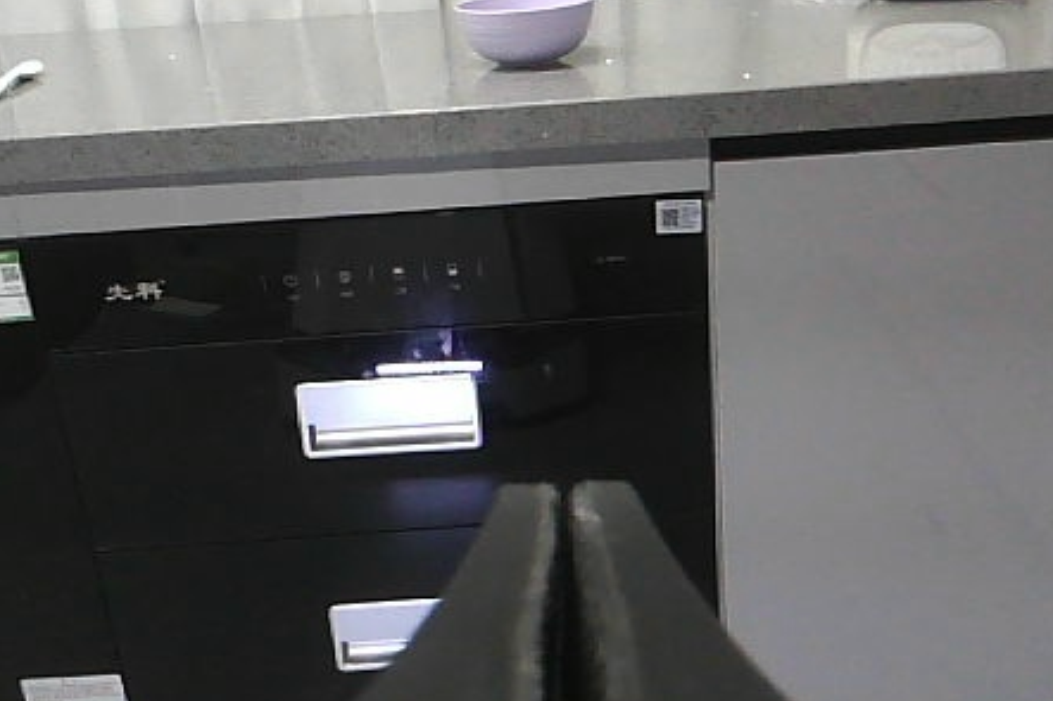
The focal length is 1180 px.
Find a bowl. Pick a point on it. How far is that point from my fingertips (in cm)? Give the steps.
Where the fingertips would meet: pixel (568, 576), depth ≈ 12.0 cm
Bowl: pixel (516, 29), depth ≈ 106.6 cm
Ahead = object depth - fingertip depth = 106.6 - 12.0 = 94.6 cm
Right of the fingertips ≈ -4.5 cm
Down from the fingertips ≈ -25.6 cm
Total distance = sqrt(ahead^2 + right^2 + down^2) = sqrt(94.6^2 + (-4.5)^2 + (-25.6)^2) = 98.1 cm
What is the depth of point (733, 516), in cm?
111.9
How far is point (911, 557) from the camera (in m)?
1.13
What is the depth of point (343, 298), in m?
1.04
